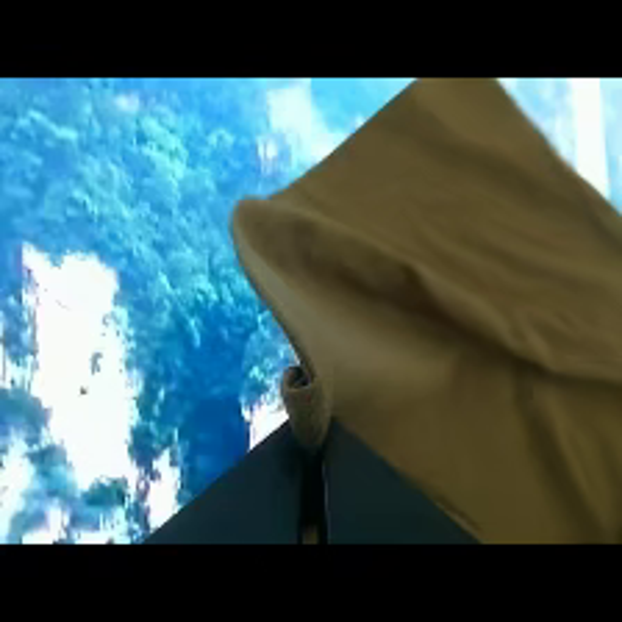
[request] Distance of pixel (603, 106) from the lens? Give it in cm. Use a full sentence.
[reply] From where the picture was taken, pixel (603, 106) is about 51.5cm away.
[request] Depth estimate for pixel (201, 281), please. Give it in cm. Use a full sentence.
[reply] The camera is separated from pixel (201, 281) by 38.9cm.
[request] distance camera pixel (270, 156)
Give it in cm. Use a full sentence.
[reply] Pixel (270, 156) appears at a camera distance of 42.0cm.
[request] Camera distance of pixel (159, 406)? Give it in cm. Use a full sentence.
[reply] The depth at pixel (159, 406) is 36.6cm.
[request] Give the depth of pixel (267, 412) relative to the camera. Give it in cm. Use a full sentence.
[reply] Pixel (267, 412) appears at a camera distance of 38.3cm.
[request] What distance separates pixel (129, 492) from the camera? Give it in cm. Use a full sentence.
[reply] Pixel (129, 492) has a depth from the camera of 35.1cm.
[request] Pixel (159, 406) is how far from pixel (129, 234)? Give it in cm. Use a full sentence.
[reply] The distance separating pixel (129, 234) and pixel (159, 406) is roughly 10.1cm.
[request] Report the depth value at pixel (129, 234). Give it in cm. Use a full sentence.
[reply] The camera is separated from pixel (129, 234) by 38.3cm.
